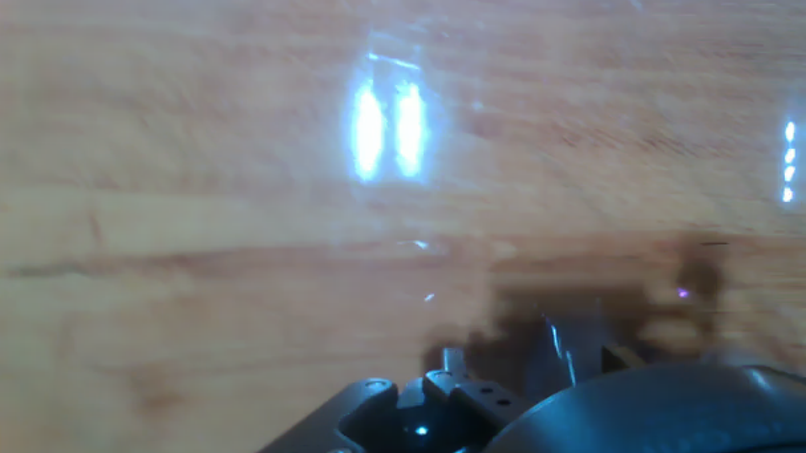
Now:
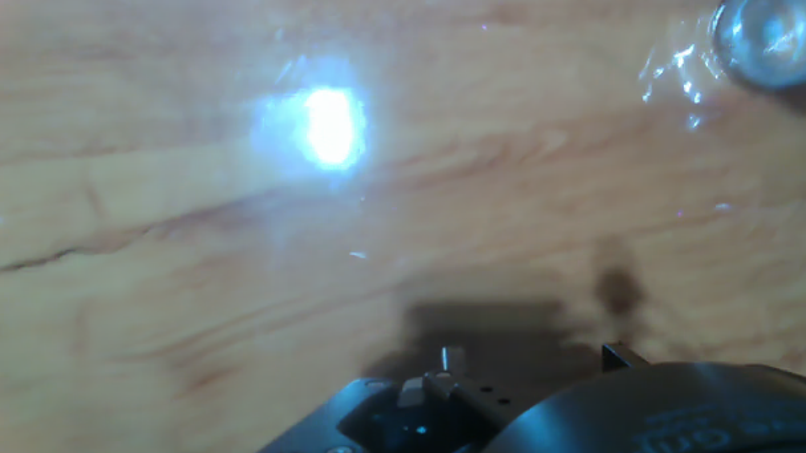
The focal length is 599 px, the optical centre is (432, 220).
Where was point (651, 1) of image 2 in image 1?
[624, 139]
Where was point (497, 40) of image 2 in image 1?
[470, 150]
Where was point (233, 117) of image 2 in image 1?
[226, 178]
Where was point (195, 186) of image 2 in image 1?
[184, 231]
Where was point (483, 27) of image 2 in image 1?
[460, 137]
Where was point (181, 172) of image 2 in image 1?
[174, 217]
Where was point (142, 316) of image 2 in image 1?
[120, 332]
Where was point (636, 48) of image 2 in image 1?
[601, 179]
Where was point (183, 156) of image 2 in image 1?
[179, 204]
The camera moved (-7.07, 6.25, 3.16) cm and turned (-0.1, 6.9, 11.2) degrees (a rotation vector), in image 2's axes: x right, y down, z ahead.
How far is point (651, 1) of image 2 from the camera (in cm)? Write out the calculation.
Match in image 1: (624, 139)
Lens distortion: small
Without the rotation = (624, 139) rotated by (0.1, -6.9, -11.2) degrees = (529, 112)
Disparity in x = 529 - 651 = -122 px
Pixels from centre = 529 - 432 = 97 px
Depth = (focal length * move right - pixels from centre * move ahead) / disparity = (599 * (-7.07) - 97 * 3.16) / (-122) = (-4234.93 - 306.52) / (-122) = -4541.45 / (-122) = 37.2 cm
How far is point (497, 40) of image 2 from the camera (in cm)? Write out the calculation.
Match in image 1: (470, 150)
Lens distortion: small
Without the rotation = (470, 150) rotated by (0.1, -6.9, -11.2) degrees = (384, 150)
Disparity in x = 384 - 497 = -113 px
Pixels from centre = 384 - 432 = -48 px
Depth = (focal length * move right - pixels from centre * move ahead) / disparity = (599 * (-7.07) - (-48) * 3.16) / (-113) = (-4234.93 - (-151.68)) / (-113) = -4083.25 / (-113) = 36.1 cm
